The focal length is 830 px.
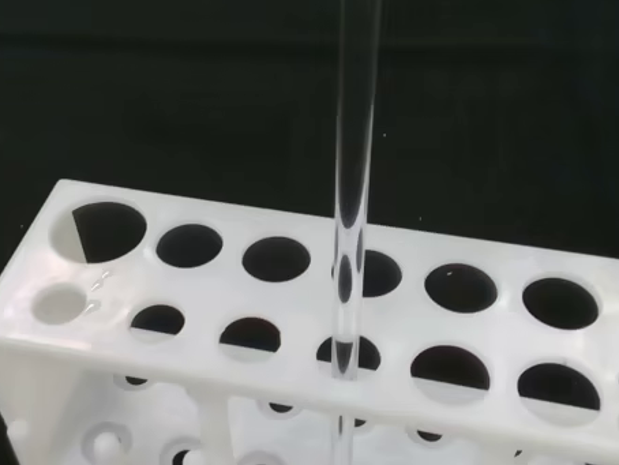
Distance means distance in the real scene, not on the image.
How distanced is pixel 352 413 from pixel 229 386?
0.034 metres

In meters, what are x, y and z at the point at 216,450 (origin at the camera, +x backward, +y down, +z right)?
(-0.251, 0.067, -0.029)

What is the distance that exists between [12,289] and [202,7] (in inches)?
12.32

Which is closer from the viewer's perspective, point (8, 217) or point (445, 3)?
point (8, 217)

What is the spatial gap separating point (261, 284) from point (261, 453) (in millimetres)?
85

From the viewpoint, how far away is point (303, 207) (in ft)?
1.308

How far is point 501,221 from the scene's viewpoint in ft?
1.289

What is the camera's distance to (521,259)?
25.8 cm

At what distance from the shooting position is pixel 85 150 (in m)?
0.426

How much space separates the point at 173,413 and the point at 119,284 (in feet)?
0.274

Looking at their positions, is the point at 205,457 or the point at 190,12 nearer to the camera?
the point at 205,457

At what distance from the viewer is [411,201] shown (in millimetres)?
402

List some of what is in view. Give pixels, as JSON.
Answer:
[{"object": "glass rod", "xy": [353, 173]}]

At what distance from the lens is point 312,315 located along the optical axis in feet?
0.795

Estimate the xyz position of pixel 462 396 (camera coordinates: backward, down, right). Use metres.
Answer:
(-0.224, 0.044, 0.041)

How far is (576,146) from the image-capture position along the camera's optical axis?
0.430 metres

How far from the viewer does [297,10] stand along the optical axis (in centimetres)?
51.6

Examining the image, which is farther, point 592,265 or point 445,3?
point 445,3
